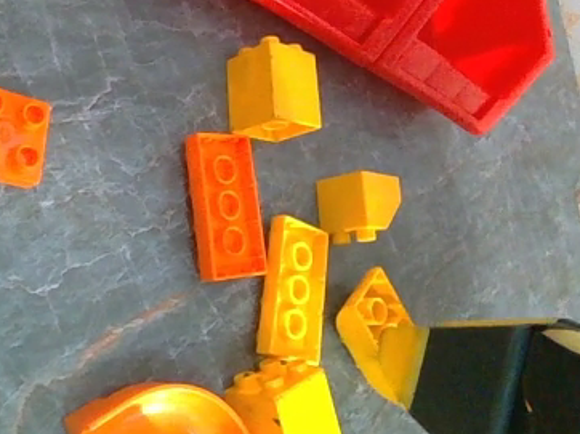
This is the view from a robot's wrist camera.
Prompt: Does the orange square brick @ column 0, row 130 sit sideways between the yellow brick @ column 271, row 76 and the image's left edge?
Response: yes

Prompt: After rotating the image 360 degrees, is the yellow brick @ column 271, row 76 on the left or right of the orange square brick @ column 0, row 130?
Response: right

